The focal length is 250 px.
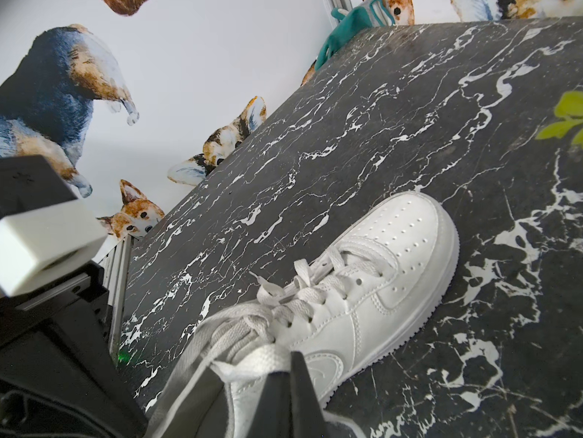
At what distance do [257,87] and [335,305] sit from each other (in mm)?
583

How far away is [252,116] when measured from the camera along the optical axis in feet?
2.076

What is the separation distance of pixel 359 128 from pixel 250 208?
20.3 cm

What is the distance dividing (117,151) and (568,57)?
0.725 metres

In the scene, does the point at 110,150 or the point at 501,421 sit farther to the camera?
the point at 110,150

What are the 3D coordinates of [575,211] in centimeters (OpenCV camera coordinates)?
(20.7, -0.5, 18.3)

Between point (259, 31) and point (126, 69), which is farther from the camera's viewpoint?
point (259, 31)

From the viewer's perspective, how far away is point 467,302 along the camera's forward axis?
0.612ft

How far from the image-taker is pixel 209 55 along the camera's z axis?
53.8 cm

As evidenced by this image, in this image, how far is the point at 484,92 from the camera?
0.932 feet

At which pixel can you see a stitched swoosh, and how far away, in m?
(334, 359), 0.153 m

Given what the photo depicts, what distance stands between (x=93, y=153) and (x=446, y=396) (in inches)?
27.08

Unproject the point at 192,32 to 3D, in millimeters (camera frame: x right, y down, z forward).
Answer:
(-201, -354, 509)

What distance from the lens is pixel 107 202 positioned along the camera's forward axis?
58.8cm

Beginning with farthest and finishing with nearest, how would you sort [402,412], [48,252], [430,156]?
[430,156] > [402,412] > [48,252]

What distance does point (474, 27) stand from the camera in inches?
13.90

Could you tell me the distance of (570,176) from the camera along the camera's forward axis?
0.644 feet

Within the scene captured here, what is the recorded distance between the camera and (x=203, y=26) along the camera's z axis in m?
0.512
